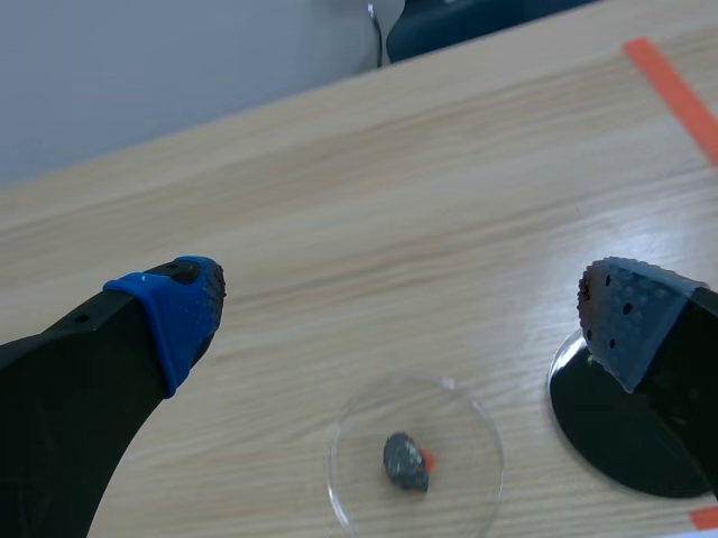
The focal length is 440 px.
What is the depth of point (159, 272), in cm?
9.9
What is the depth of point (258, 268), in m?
0.321
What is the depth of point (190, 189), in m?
0.387
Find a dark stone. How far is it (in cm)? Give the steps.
Pixel: (405, 465)
Endpoints: (406, 434), (406, 489)
Size in pixels = 489 - 434 = 55 px
Actual size ~ 2.5 cm
Depth = focal length * actual size / size in pixels = 440 * 2.5 / 55 = 20.0 cm
